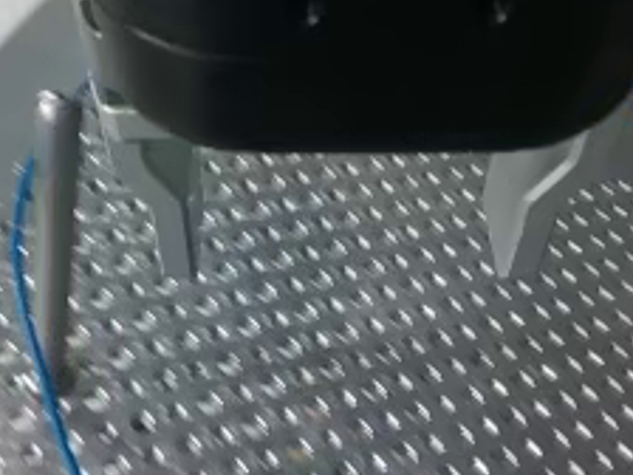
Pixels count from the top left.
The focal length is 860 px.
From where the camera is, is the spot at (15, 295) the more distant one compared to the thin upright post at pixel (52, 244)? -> yep
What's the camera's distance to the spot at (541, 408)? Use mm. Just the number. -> 391
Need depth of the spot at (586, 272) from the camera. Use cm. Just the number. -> 44.8
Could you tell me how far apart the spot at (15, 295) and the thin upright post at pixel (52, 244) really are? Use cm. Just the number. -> 10.5
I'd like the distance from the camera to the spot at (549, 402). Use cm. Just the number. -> 39.2
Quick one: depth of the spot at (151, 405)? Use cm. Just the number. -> 33.9
